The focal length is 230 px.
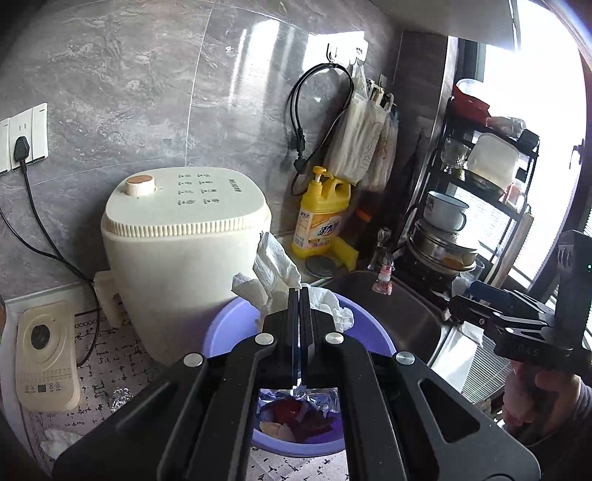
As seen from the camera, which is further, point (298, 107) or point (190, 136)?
point (298, 107)

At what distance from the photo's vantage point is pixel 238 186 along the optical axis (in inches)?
10.89

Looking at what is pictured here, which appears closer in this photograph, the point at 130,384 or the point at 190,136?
the point at 130,384

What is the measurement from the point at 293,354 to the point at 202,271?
6.15 inches

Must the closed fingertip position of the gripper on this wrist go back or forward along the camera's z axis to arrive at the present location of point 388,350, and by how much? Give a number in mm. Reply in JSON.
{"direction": "forward", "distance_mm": 78}

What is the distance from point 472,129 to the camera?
1.356 feet

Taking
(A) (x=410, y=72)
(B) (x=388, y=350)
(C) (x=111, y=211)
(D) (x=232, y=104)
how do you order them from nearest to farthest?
(C) (x=111, y=211) → (B) (x=388, y=350) → (D) (x=232, y=104) → (A) (x=410, y=72)

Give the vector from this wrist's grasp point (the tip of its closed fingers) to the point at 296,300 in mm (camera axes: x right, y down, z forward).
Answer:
(1, -3, -19)

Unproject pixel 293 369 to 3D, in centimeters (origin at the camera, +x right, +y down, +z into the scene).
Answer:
(-0.1, 4.5, 6.8)

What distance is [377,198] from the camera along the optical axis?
66.1 cm

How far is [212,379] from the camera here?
0.215 ft

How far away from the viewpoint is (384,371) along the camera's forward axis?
68 mm

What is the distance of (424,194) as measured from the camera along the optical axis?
624mm

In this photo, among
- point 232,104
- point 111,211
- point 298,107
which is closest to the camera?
point 111,211

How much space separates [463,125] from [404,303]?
522mm

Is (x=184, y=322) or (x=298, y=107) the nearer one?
(x=184, y=322)

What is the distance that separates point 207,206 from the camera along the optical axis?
0.701ft

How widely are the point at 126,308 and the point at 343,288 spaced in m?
0.529

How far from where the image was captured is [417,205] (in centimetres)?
64.0

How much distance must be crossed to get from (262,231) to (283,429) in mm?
226

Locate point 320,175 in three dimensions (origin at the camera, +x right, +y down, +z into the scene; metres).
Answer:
(0.061, -0.146, 0.526)

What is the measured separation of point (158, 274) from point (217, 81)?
32.7cm

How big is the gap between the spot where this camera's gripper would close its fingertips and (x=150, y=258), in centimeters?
13.6

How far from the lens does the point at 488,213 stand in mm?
554

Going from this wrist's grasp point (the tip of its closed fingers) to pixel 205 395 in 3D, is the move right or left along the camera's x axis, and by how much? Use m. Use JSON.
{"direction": "left", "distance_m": 0.030}

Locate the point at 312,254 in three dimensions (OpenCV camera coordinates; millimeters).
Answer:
(44, 45, 600)

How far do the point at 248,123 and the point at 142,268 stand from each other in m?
0.332
